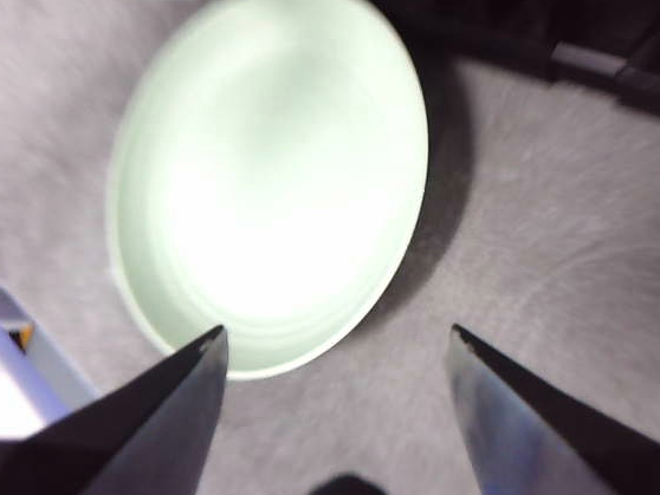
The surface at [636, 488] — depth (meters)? The surface at [636, 488] sits 0.064 meters from the camera.
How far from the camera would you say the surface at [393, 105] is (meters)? Measured from the camera, the surface at [393, 105] is 0.240 meters away.
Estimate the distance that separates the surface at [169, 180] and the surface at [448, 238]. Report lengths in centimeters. The vector from the surface at [169, 180] to the surface at [448, 238] has a length of 17.5 centimeters.
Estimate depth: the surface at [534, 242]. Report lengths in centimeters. The z-distance from the camera to the surface at [534, 242] is 21.5 centimeters.
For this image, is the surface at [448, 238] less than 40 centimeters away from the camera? yes
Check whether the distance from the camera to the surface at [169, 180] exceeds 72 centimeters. no
